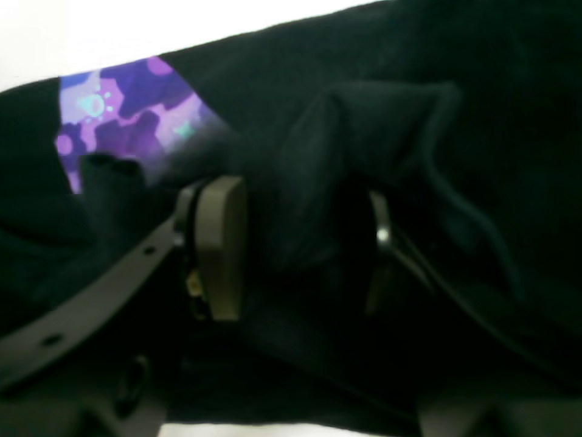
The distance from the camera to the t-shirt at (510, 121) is 4 inches.
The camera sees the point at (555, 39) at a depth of 4 inches.
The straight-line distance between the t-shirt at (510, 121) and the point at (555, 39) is 1 inch.
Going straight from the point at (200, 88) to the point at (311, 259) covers 3 inches.
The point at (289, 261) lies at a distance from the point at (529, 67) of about 4 inches.
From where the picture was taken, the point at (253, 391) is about 4 inches away.
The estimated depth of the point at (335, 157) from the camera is 4 inches.
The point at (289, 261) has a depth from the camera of 4 inches.
